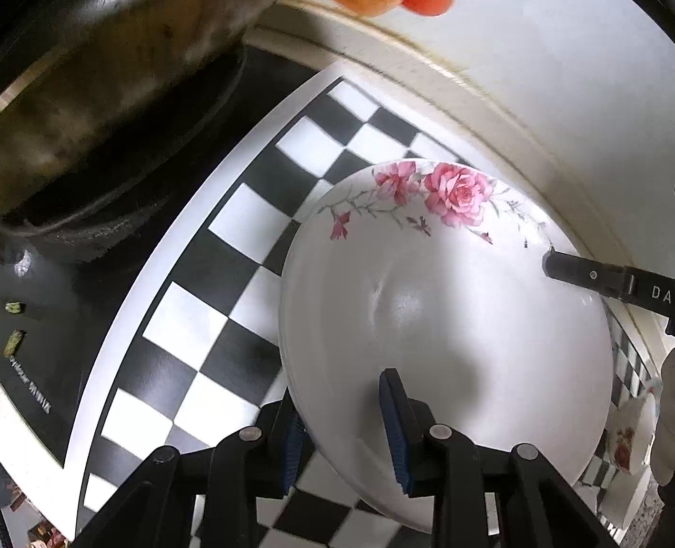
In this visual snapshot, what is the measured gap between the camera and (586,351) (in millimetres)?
148

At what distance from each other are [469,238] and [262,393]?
16.4 centimetres

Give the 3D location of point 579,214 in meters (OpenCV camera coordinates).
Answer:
(0.315, -0.088, 0.281)

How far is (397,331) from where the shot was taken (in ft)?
0.51

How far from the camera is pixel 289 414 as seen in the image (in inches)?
3.43

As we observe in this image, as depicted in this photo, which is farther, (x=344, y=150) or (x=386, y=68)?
(x=386, y=68)

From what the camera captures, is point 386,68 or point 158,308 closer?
point 158,308

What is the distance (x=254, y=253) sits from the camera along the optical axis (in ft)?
0.61

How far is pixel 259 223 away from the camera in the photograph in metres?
0.19

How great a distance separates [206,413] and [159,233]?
12.8 cm

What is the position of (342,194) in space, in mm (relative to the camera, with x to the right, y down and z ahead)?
(3, -40, 143)

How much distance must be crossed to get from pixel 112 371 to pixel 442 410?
21.3 cm

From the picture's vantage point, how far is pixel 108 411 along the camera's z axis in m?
0.14

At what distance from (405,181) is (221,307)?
0.14 m

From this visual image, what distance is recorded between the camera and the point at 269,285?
0.18 metres

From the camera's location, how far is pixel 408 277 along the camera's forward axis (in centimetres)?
16.3

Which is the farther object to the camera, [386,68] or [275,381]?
[386,68]
